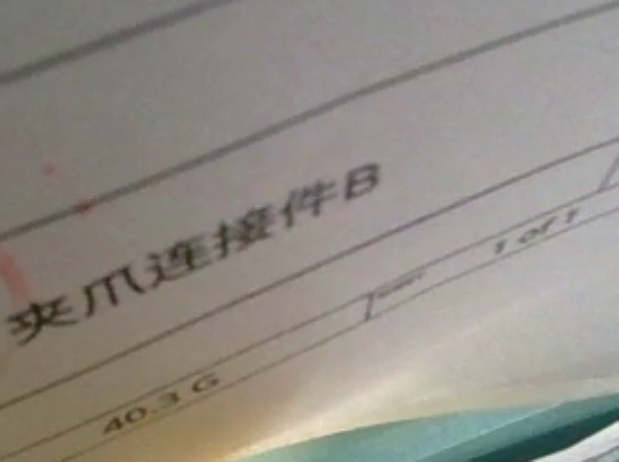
For this image, determine the depth of the spot at (90, 61). Tell me briefly. Roughly 0.035 metres.
For this image, determine the depth of the spot at (412, 362). Tell me briefly. Roughly 0.080 metres.
For this image, determine the depth of the spot at (34, 460). Tell me briefly. Roughly 0.064 metres.
For this image, determine the depth of the spot at (490, 224). Tell me briefly. Roughly 0.063 metres.
For this image, determine the depth of the spot at (186, 405). Tell me briefly. Roughly 0.069 metres.
For this image, determine the depth of the spot at (546, 30). Tell me briefly. Roughly 0.047 metres.
Camera-to-spot at (132, 451) range? Answer in a sentence. Its depth is about 0.073 metres.
